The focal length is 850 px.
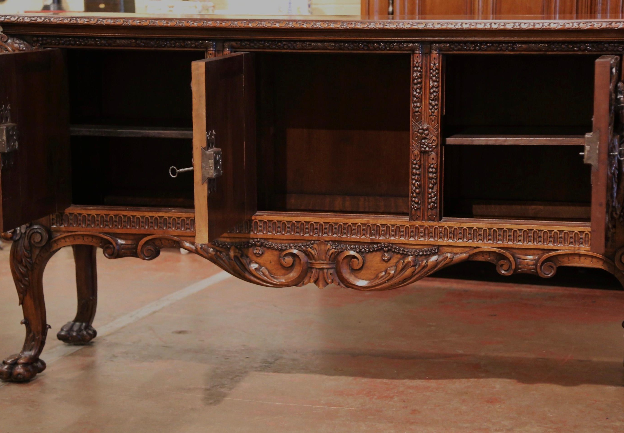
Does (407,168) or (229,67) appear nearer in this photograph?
(229,67)

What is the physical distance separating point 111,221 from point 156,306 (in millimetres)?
1127

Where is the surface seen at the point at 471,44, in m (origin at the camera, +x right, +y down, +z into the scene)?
(0.47, -0.51, 2.52)

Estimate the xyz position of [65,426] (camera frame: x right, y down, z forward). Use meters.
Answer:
(-0.75, 0.64, 2.60)

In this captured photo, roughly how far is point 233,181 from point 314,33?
1.69 ft

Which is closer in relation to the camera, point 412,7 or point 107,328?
point 107,328

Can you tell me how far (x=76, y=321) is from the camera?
3400mm

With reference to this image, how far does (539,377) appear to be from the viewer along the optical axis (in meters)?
2.97

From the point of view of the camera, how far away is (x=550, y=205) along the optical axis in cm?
302

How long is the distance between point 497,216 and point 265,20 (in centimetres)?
110

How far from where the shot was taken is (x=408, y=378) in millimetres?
2984

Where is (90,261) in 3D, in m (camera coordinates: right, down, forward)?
(-0.88, 0.18, 3.41)

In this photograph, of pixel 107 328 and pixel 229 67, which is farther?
pixel 107 328

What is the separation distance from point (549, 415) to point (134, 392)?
1355 mm

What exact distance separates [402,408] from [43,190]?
53.3 inches

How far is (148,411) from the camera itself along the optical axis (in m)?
2.70

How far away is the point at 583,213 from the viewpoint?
295 cm

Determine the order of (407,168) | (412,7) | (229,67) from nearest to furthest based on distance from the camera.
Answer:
(229,67), (407,168), (412,7)

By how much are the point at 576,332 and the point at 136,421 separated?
1.83 m

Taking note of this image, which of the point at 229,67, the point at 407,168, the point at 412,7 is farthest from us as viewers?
the point at 412,7

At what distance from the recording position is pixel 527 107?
3.04 meters

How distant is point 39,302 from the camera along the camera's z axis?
9.87 feet

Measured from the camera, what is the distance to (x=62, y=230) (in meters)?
2.91
